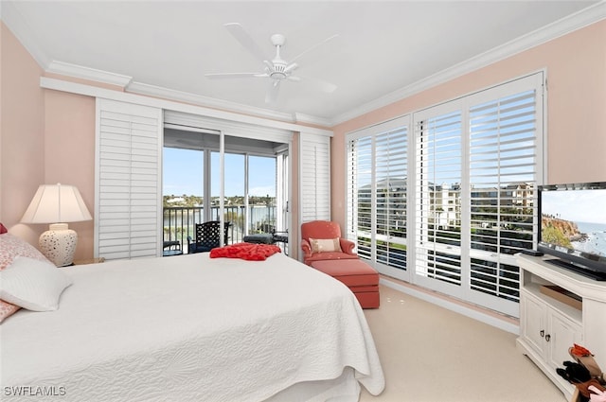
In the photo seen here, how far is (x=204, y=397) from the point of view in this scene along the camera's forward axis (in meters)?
1.19

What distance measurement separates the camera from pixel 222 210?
4.05 meters

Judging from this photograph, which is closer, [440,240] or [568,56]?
[568,56]

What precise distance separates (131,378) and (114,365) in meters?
0.09

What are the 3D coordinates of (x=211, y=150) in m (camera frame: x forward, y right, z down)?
(4.23, -1.47, -0.81)

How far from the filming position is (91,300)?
1464 mm

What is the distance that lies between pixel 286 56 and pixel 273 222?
10.3ft

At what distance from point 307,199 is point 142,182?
2435 mm

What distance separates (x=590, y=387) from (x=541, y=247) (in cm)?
130

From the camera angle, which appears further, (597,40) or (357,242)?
(357,242)

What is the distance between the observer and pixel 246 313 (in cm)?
135

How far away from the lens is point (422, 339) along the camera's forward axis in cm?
237

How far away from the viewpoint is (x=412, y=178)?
3398 mm

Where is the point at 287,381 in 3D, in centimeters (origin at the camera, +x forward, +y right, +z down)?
(140, -8, 97)

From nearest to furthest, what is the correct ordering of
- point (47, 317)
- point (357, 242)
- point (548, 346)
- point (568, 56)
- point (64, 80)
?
point (47, 317), point (548, 346), point (568, 56), point (64, 80), point (357, 242)

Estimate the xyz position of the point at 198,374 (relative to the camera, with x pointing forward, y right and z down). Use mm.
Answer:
(1179, -470, 779)

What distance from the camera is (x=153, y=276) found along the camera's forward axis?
191 cm

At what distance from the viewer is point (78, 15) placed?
2.08 metres

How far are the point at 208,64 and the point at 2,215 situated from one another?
2.22m

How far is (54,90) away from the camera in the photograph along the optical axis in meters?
2.80

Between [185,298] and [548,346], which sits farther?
[548,346]

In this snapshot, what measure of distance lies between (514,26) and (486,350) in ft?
8.95

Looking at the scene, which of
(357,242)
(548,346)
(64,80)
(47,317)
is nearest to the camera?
(47,317)
